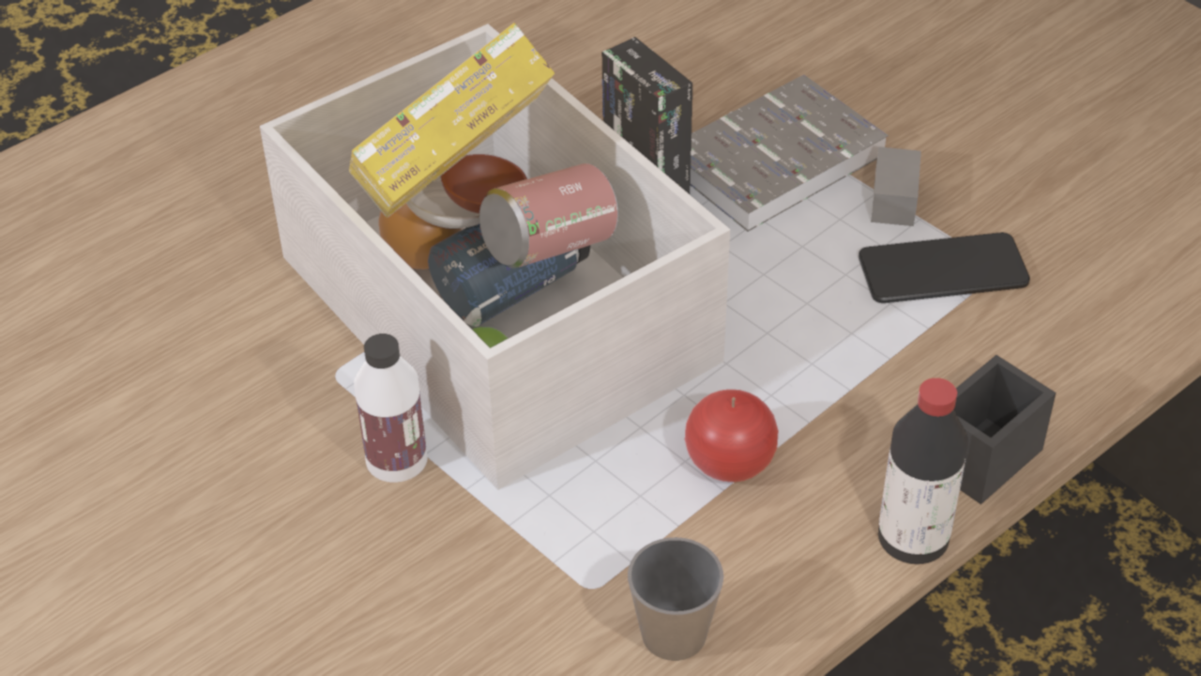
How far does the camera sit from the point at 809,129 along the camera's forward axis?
200.7 cm

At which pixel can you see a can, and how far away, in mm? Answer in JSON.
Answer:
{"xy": [548, 215], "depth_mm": 1708}

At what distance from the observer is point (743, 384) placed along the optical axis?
1.790 meters

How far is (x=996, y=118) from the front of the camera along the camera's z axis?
205.6 cm

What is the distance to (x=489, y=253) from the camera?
1.791m

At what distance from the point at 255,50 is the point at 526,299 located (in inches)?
20.35

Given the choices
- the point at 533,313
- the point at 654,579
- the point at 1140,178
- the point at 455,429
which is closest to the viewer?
the point at 654,579

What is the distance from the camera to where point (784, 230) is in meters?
1.937

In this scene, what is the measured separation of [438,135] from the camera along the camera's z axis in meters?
1.658

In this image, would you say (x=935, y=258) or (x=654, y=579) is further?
(x=935, y=258)

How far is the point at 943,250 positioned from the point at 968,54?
333 mm

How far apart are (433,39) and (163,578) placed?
2.555 feet

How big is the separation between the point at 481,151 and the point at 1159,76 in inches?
29.64

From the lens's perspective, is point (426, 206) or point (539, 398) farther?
point (426, 206)

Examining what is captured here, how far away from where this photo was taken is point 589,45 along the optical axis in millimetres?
2155

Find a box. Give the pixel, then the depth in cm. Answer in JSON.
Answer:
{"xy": [649, 107], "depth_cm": 184.2}

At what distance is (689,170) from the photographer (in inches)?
75.39

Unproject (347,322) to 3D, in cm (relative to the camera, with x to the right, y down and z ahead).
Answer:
(-24.4, -1.5, 184.4)

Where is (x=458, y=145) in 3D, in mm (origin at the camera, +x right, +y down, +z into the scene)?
(-124, -167, 1661)
